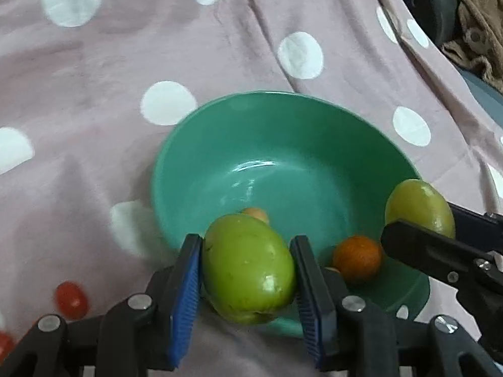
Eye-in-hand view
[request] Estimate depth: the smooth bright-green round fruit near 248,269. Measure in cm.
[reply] 9.4 centimeters
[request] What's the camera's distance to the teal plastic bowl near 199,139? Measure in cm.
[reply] 24.4 centimeters
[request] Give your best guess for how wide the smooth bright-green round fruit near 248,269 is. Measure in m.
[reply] 0.031 meters
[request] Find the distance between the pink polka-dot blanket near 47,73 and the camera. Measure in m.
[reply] 0.265 meters
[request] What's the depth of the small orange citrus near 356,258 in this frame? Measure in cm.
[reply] 22.1 centimeters
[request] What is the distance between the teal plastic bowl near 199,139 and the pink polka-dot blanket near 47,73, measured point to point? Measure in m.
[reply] 0.190 meters
